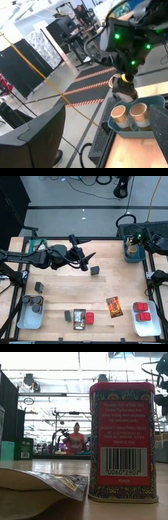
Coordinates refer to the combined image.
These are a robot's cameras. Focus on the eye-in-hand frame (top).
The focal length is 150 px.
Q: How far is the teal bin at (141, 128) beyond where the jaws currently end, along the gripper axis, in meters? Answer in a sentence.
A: The forward distance from the fingertips along the approach axis to the teal bin at (141, 128) is 0.329m.
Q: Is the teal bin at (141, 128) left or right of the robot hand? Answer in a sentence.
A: To center on the teal bin at (141, 128), the arm must translate right.
